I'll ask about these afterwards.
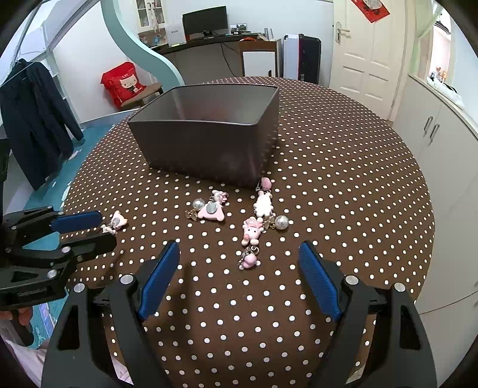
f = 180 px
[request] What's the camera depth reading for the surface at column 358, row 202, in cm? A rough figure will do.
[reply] 15 cm
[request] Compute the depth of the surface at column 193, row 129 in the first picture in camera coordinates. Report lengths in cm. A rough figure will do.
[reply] 14 cm
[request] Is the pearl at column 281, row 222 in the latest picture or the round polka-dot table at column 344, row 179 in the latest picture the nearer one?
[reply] the pearl
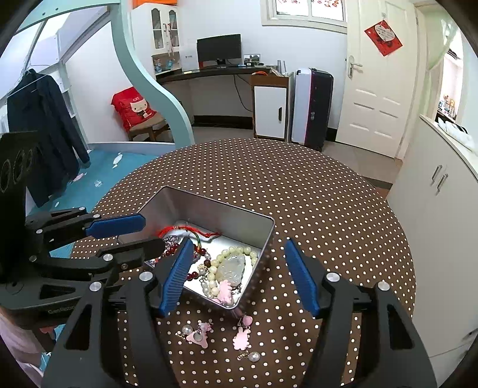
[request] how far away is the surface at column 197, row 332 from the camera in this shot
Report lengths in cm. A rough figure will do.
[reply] 14 cm
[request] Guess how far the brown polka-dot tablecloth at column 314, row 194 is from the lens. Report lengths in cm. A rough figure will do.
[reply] 28 cm
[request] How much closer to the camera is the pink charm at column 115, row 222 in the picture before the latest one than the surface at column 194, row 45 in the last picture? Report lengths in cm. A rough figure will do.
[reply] 142 cm
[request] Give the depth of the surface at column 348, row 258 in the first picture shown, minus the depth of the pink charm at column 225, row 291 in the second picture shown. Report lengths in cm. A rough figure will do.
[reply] -5 cm
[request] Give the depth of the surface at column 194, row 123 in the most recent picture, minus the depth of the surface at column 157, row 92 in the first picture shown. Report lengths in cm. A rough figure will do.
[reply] 96 cm
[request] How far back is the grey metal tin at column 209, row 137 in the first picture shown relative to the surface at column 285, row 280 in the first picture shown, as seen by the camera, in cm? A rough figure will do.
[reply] 2 cm
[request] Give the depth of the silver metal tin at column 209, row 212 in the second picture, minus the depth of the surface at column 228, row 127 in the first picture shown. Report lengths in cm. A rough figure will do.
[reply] 8 cm
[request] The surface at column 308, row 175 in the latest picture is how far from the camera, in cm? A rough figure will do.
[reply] 32 cm
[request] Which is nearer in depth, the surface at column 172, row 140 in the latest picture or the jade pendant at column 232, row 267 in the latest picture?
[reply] the jade pendant at column 232, row 267 in the latest picture
